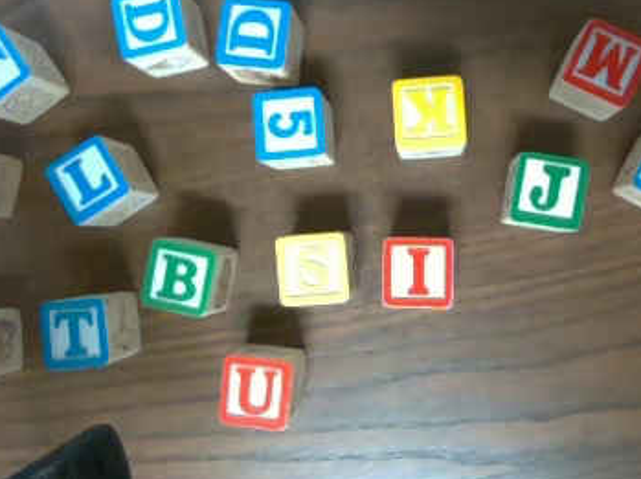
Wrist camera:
The physical width of the yellow-edged block at (428,98) comes out to 0.03 m.
A grasp on the blue block at (78,349) requires a jaw opening of about 0.03 m.
For the yellow block at (314,256), the width is 0.03 m.
